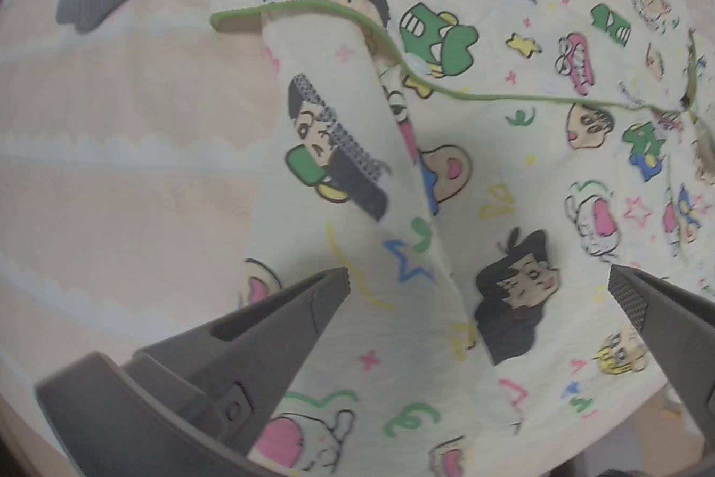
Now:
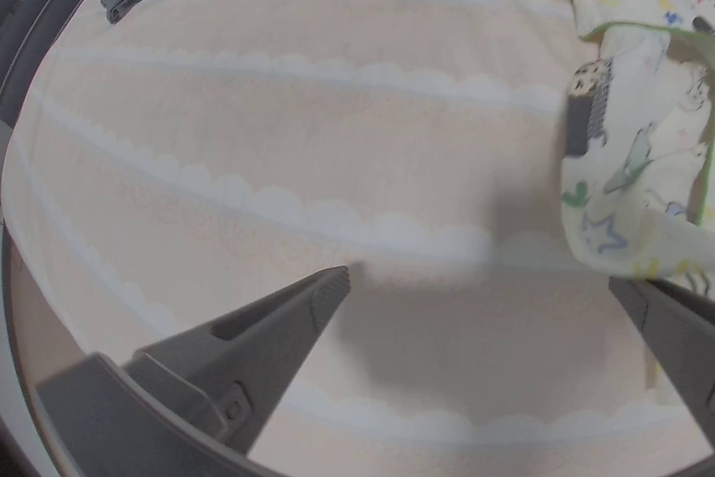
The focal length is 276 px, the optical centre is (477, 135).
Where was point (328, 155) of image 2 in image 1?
out of view
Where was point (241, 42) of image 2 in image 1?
out of view
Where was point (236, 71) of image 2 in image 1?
out of view
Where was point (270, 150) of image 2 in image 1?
out of view
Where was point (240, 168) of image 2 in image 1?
out of view
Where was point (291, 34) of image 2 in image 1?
out of view
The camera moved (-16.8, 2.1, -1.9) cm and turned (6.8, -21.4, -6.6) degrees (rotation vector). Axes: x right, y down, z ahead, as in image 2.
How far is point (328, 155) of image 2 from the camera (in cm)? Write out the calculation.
Match in image 1: out of view, so can't triangulate
Depth ≈ 11.9 cm
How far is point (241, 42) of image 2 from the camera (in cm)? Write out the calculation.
Match in image 1: out of view, so can't triangulate
Depth ≈ 14.4 cm
